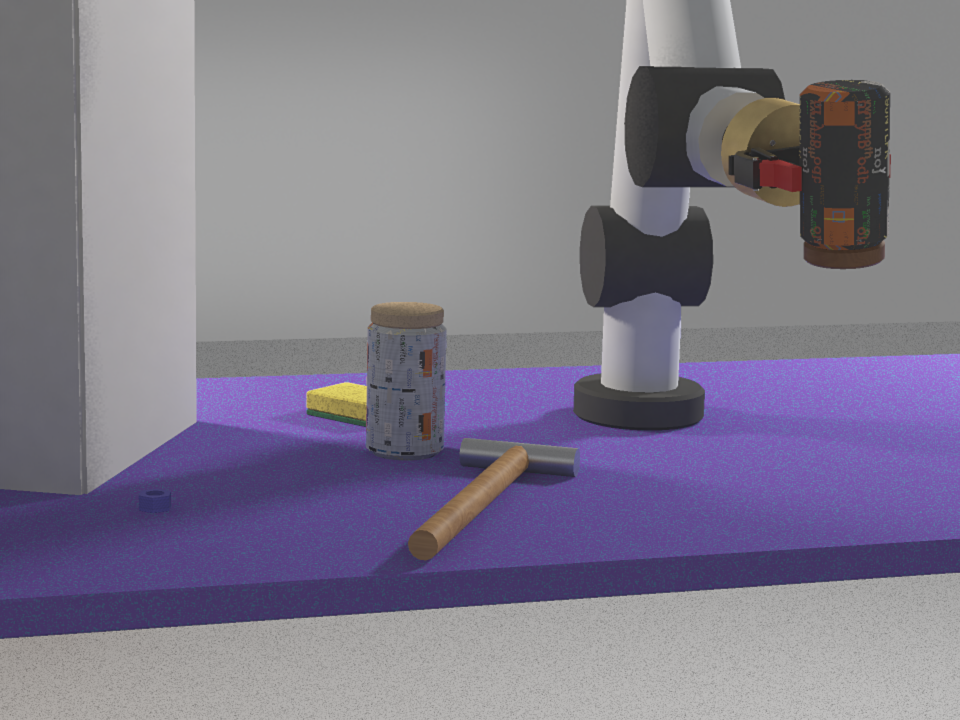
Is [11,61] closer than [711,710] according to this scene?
Yes

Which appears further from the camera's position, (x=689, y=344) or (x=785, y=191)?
(x=689, y=344)

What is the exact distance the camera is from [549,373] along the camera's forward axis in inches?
85.15

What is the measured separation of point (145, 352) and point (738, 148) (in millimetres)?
603

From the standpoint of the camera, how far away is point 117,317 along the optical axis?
1643mm

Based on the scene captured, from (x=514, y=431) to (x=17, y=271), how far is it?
54.9 centimetres

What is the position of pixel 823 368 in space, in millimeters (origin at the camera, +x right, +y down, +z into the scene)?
(421, 10, 2235)

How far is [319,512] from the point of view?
5.117 feet

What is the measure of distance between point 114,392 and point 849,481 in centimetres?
68.4

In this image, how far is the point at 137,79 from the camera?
1.656m

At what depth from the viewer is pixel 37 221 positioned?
1553 mm

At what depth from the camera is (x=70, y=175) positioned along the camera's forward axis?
1.540m

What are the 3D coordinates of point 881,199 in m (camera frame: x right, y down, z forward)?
(0.303, -0.121, 1.378)

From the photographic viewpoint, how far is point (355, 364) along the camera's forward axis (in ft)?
20.056

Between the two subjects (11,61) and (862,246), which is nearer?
(862,246)

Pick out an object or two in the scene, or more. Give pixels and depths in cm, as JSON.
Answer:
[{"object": "jar", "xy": [844, 173], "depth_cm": 136.3}]

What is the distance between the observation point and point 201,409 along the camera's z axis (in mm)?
1931

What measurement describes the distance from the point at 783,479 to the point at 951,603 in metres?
2.254
